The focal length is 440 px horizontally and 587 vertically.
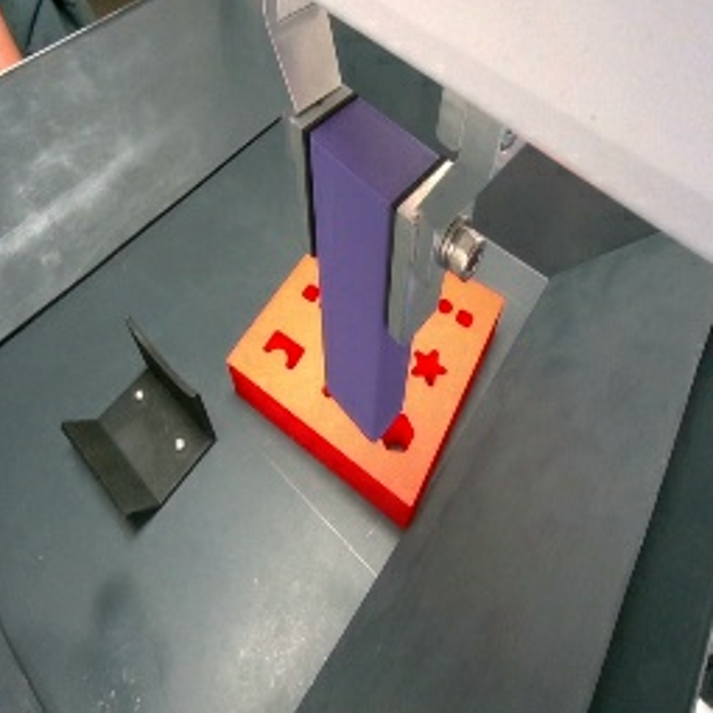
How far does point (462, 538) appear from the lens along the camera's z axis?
375 millimetres

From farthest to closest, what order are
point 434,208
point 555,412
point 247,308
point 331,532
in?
point 247,308 → point 331,532 → point 555,412 → point 434,208

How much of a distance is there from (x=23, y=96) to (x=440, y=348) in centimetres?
59.0

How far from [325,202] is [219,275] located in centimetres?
49.6

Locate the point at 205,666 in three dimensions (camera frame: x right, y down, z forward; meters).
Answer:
(-0.135, 0.209, 0.385)

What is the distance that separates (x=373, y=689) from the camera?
1.077 feet

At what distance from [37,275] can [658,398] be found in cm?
69.8

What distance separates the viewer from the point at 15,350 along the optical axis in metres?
0.539

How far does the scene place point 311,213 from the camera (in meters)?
0.152

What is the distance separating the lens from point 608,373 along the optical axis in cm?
39.5

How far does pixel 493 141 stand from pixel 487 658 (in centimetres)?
27.2

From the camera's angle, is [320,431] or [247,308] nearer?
[320,431]

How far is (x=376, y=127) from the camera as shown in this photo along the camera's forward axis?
132 mm

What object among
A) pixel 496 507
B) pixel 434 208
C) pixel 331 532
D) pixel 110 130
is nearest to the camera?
pixel 434 208

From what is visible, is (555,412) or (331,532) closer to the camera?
(555,412)

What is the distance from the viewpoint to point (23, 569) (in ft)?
1.376

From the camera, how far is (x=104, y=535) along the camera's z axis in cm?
43.5

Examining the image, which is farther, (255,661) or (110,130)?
(110,130)

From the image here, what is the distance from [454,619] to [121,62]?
2.291 ft

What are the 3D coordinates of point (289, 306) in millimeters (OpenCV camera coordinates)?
(-78, -44, 508)

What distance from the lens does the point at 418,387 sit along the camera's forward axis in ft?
1.506

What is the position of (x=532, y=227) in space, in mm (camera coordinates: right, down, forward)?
(235, -129, 586)

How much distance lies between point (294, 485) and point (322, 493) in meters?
0.031
